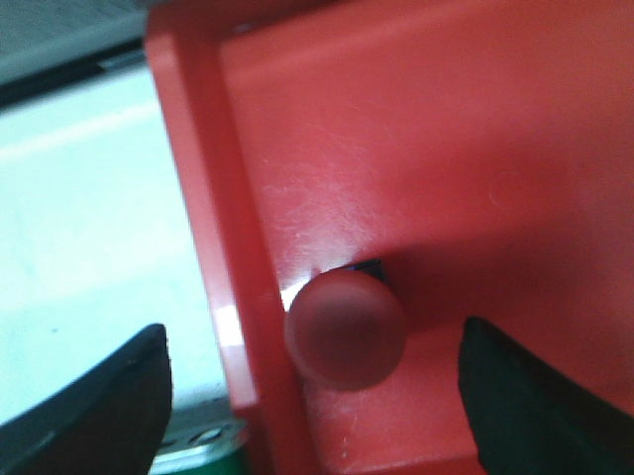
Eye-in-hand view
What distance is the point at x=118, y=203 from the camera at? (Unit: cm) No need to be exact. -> 25
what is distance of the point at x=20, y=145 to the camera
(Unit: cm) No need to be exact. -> 26
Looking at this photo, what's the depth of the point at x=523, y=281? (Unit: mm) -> 216
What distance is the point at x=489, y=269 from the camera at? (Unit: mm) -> 218
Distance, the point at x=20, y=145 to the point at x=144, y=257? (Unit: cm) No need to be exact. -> 9
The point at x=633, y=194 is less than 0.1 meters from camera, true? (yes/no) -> No
